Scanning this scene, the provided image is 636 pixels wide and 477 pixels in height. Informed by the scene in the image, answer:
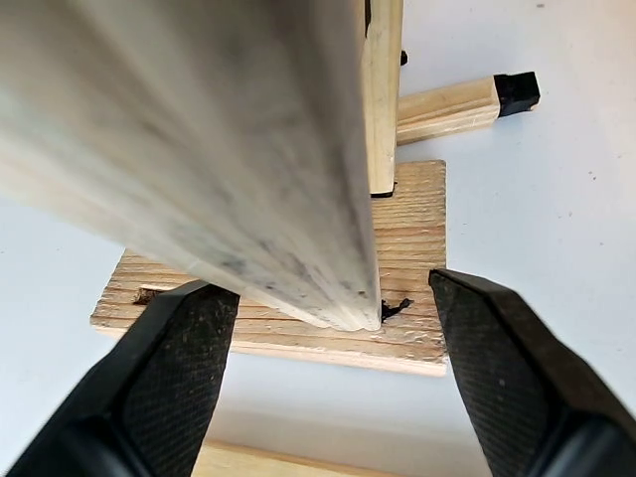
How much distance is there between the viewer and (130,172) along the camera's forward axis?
0.156 ft

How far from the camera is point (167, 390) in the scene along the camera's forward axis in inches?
2.39

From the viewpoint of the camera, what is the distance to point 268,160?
5.2 centimetres

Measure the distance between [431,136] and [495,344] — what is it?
0.704 ft

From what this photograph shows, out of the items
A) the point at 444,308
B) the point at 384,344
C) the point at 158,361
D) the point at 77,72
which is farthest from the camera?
the point at 384,344

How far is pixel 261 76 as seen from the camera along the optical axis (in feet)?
0.136

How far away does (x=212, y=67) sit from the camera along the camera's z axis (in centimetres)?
4.0

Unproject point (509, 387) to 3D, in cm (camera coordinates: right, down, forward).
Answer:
(3.7, 2.6, 6.1)

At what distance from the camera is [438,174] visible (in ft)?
0.644

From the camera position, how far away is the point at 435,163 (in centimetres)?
20.1

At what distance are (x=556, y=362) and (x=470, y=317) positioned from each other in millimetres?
21

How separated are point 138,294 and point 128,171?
15.3 cm

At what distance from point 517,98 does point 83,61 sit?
0.857 ft

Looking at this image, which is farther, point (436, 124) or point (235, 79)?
point (436, 124)

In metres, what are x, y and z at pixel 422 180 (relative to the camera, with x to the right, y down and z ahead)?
(0.063, -0.051, 0.197)

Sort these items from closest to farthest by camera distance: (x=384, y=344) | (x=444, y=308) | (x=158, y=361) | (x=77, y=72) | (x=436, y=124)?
(x=77, y=72) < (x=158, y=361) < (x=444, y=308) < (x=384, y=344) < (x=436, y=124)

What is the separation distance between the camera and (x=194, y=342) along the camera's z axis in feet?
0.229

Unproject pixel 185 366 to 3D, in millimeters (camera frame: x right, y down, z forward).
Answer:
(-31, 24, 67)

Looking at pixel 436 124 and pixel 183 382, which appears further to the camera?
pixel 436 124

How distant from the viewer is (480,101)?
0.221 metres

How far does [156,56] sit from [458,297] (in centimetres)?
8.1

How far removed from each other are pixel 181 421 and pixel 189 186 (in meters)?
0.050

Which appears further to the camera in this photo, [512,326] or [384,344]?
[384,344]
